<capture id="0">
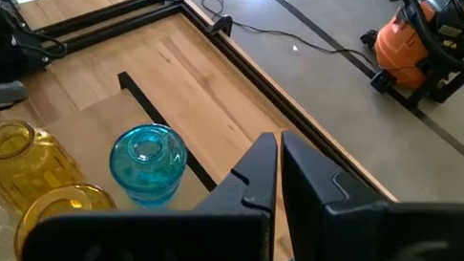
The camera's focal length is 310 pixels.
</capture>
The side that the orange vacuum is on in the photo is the right.
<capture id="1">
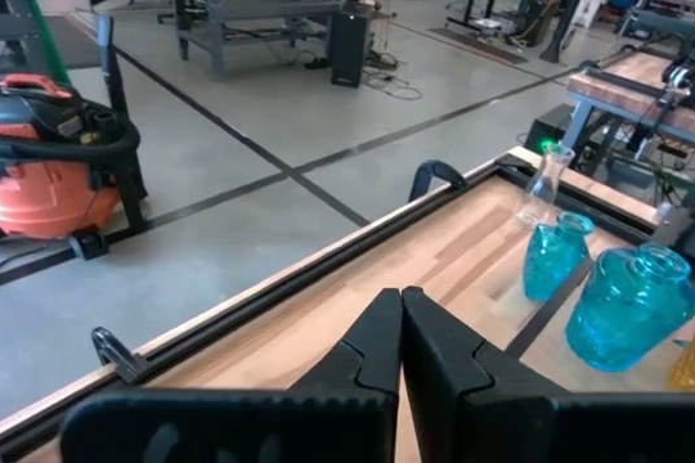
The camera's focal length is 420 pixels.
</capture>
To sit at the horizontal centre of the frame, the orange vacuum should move right.
